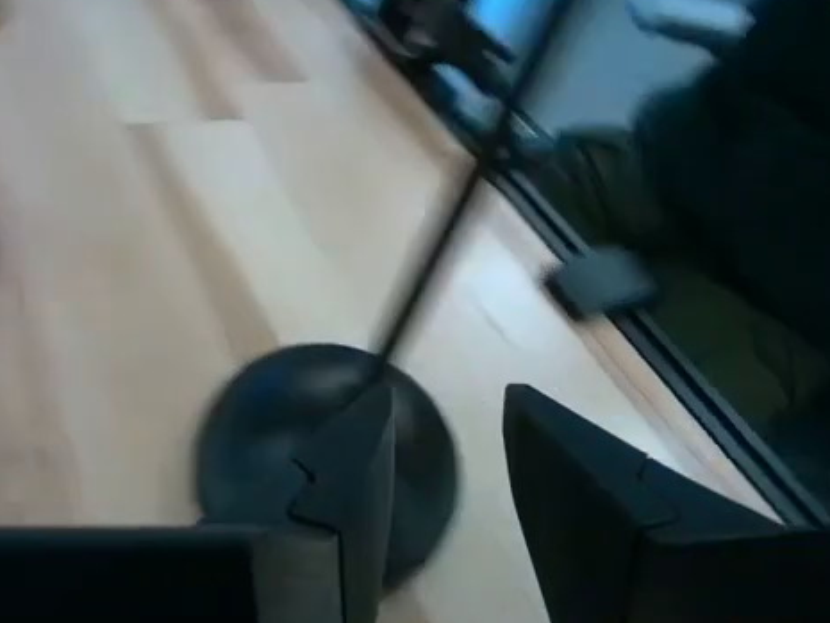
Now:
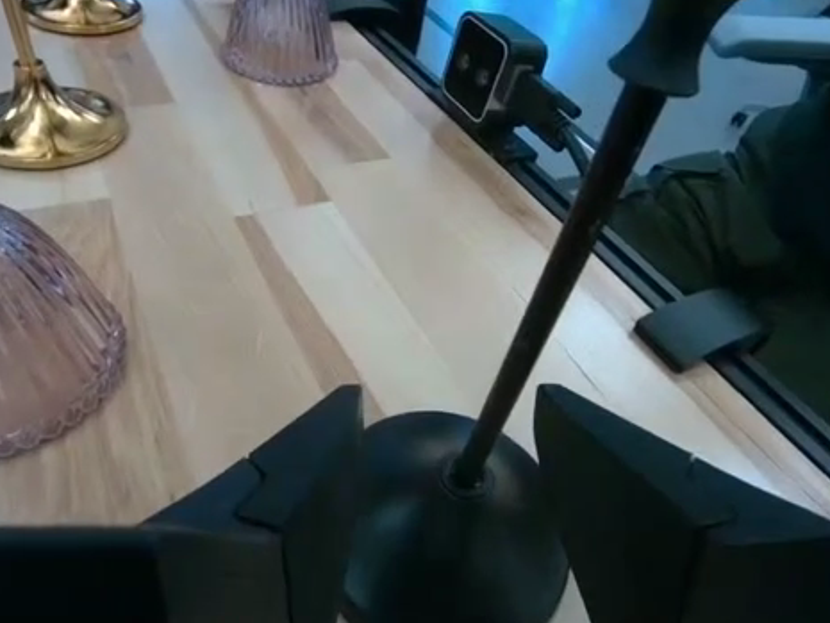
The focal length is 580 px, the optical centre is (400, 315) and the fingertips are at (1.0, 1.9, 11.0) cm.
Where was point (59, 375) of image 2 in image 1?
out of view
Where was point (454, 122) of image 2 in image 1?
[382, 52]
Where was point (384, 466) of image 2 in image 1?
[274, 398]
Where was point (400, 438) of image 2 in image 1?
[294, 370]
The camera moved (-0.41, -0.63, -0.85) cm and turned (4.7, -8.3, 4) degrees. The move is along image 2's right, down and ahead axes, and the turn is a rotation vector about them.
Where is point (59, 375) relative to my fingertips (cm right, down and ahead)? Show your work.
Match in image 1: out of view, so can't triangulate
Depth ≈ 16.2 cm
Right of the camera = (x − centre x) × depth / focal length = (59 − 400) × 16.2 / 580 = -9.5 cm
Down from the camera = (y − centre y) × depth / focal length = (375 − 315) × 16.2 / 580 = 1.7 cm
Offset = (right, down, depth) − fingertips = (-9.5, 1.7, 16.2) − (1.0, 1.9, 11.0) = (-10.5, -0.2, 5.2) cm
Between the fingers? no
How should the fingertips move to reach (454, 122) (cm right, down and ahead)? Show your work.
Match in image 1: (382, 52)
Lens distortion: small
Corrected for the turn = (382, 52) rotated by (-4.7, 8.3, -4) degrees = (449, 106)
Disparity in y = 106 − 122 = -16 px
Pixels from centre = 106 − 315 = -209 px
Depth = (focal length × move down − pixels from centre × move ahead) / disparity = (580 × (-0.63) − (-209) × (-0.85)) / (-16) = (-365.4 − 177.65) / (-16) = -543.05 / (-16) = 33.9 cm
Right of the camera = (x − centre x) × depth / focal length = (454 − 400) × 33.9 / 580 = 3.2 cm
Down from the camera = (y − centre y) × depth / focal length = (122 − 315) × 33.9 / 580 = -11.3 cm
Offset = (right, down, depth) − fingertips = (3.2, -11.3, 33.9) − (1.0, 1.9, 11.0) = (2.2, -13.2, 22.9) cm
Between the fingers? no
